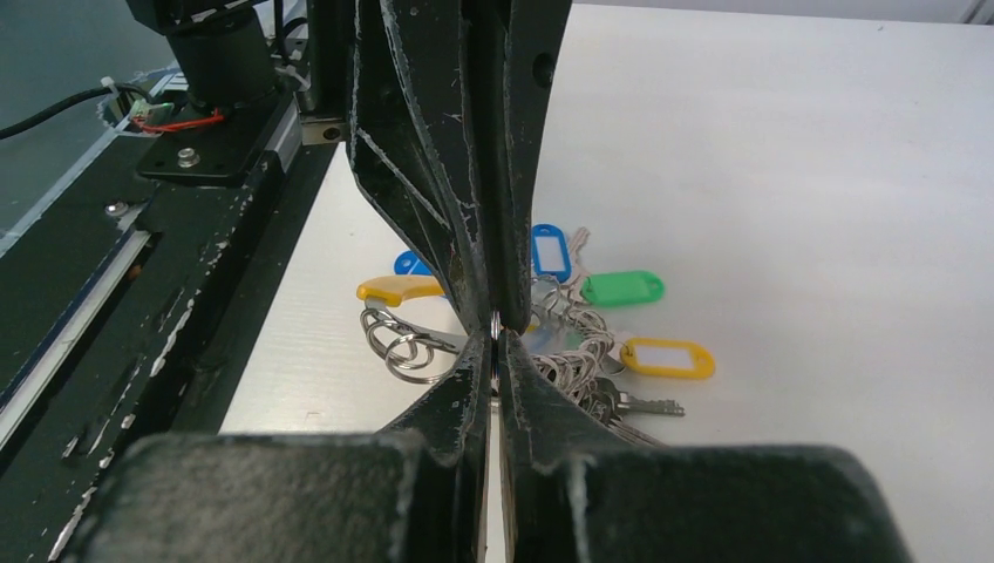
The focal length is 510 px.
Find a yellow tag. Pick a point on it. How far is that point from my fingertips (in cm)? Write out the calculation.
Where the fingertips would meet: at (495, 340), depth: about 14.9 cm
Yellow tag: at (667, 358), depth: about 26.1 cm
Forward = object depth - fingertip depth = 26.1 - 14.9 = 11.2 cm
Right of the fingertips: about 8.8 cm
Down from the fingertips: about 2.2 cm
Straight-line distance = sqrt(forward^2 + right^2 + down^2) = sqrt(11.2^2 + 8.8^2 + 2.2^2) = 14.4 cm
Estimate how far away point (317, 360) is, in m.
0.256
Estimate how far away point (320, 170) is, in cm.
36.8
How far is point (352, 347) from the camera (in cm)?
26.1
